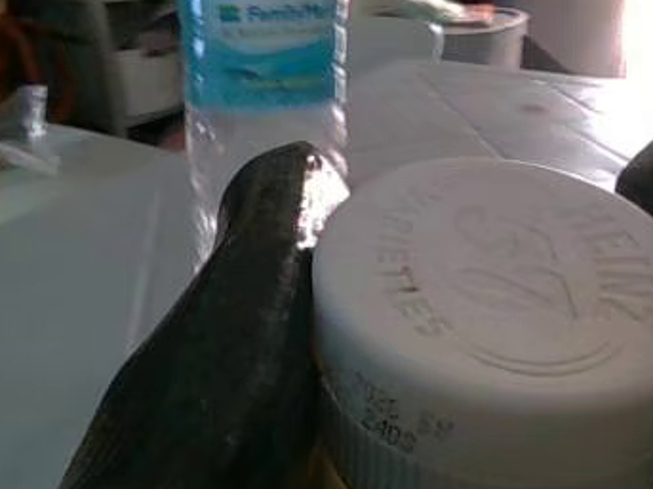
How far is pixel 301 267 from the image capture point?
7.3 centimetres

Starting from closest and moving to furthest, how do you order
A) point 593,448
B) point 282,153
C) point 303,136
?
point 593,448 < point 282,153 < point 303,136

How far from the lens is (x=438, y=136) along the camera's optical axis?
0.54 metres

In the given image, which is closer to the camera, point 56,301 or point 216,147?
point 216,147

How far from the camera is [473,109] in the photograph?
59.6cm

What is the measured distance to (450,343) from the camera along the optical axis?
6.2cm

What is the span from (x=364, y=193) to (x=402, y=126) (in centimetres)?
49.1

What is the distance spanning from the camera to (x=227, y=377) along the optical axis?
60 millimetres

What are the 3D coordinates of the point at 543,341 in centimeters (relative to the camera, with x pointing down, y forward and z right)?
(0.8, 6.2, 1.8)

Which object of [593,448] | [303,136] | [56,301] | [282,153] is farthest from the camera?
[56,301]

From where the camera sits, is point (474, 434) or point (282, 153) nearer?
point (474, 434)

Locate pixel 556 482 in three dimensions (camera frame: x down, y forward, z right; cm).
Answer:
(1.9, 6.1, 1.9)

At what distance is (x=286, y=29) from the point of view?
0.789 feet

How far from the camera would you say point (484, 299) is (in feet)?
0.22

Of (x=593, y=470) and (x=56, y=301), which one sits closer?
(x=593, y=470)

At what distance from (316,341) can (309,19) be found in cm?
19.0

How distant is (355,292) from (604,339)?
0.02m

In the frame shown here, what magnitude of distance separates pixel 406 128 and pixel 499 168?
1.573 feet

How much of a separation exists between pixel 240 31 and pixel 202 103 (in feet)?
0.10

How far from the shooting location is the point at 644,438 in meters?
0.06

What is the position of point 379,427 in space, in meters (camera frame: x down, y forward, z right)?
(0.015, 0.065, 0.005)

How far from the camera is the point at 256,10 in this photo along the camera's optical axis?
23.7cm
